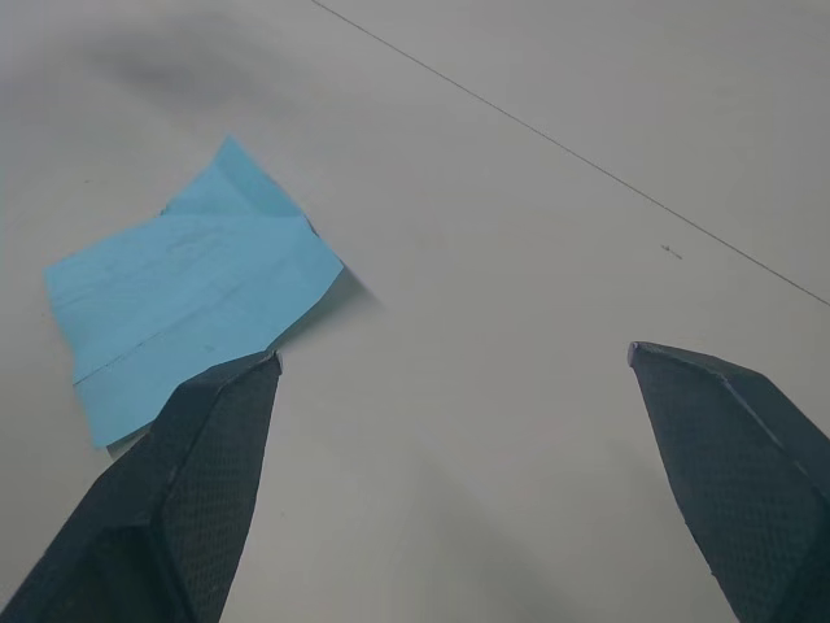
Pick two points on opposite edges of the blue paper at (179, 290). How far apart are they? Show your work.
Actual span ≈ 12.4 cm
Opposite edges: (75, 365), (296, 208)
Span in the image = √((296 - 75)² + (365 - 208)²) = 271 px
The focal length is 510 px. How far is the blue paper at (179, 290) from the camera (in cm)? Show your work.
Depth = focal length · actual span / span in the image = 510 · 12.4 / 271 = 23.3 cm
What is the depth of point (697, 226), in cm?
24.6
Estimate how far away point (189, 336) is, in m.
0.225
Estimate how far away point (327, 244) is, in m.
0.257
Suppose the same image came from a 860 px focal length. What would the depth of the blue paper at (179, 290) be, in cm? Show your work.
Depth = focal length · actual span / span in the image = 860 · 12.4 / 271 = 39.4 cm
